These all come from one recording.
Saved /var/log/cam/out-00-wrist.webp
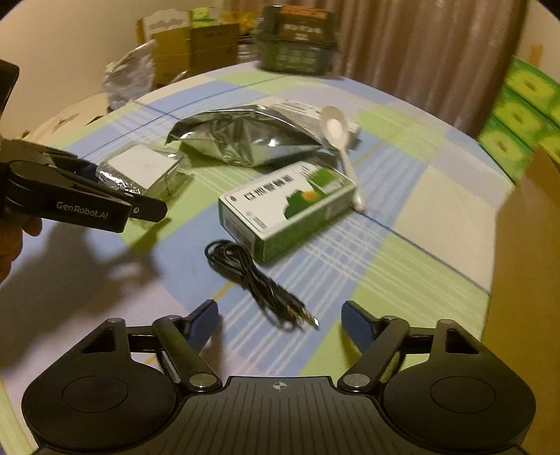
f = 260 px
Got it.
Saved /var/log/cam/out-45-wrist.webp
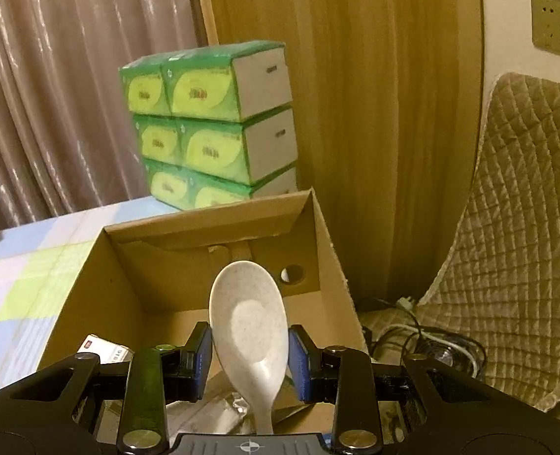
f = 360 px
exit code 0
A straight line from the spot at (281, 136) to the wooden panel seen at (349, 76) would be 9 in long.
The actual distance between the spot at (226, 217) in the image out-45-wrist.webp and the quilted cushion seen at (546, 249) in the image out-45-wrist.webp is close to 18 in.
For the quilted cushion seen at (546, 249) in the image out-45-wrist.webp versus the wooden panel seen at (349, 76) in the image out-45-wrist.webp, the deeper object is the wooden panel.
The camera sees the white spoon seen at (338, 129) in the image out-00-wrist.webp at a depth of 12 in.
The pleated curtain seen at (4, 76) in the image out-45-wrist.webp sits 42 in from the camera.
